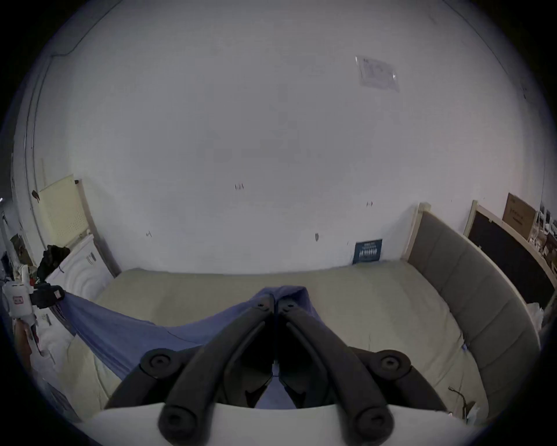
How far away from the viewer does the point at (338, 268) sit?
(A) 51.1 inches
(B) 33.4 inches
B
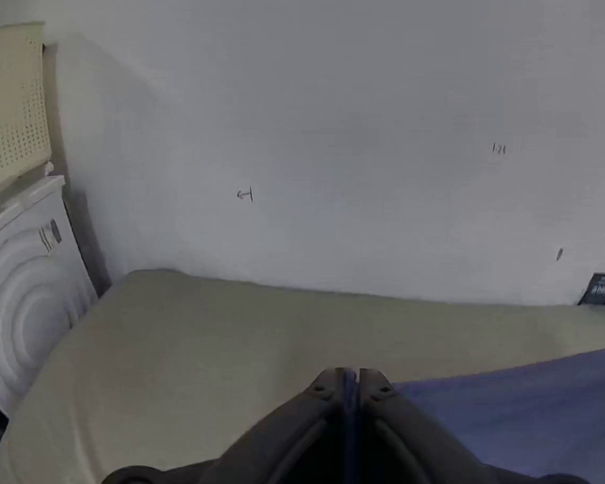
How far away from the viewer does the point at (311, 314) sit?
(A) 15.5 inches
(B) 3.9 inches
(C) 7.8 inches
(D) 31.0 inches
D
